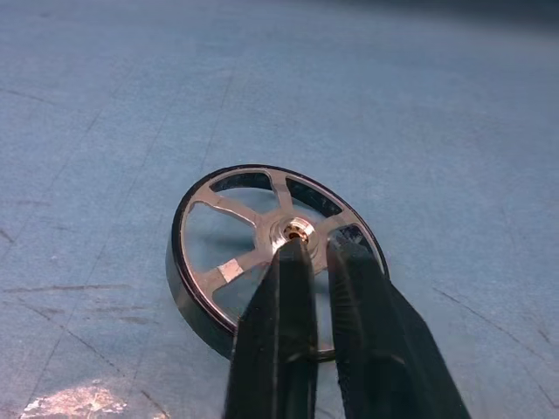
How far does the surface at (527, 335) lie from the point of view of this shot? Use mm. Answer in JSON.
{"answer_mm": 148}
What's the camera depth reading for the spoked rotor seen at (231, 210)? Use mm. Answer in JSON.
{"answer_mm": 131}
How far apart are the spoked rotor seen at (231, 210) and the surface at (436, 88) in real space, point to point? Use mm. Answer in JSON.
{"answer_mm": 216}
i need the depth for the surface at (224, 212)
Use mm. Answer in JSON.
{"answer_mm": 134}
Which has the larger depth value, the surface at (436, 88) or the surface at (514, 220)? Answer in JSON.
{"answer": "surface at (436, 88)"}
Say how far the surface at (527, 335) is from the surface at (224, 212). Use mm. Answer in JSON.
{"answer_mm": 141}
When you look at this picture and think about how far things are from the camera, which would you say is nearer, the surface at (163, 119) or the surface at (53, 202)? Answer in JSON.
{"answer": "surface at (53, 202)"}
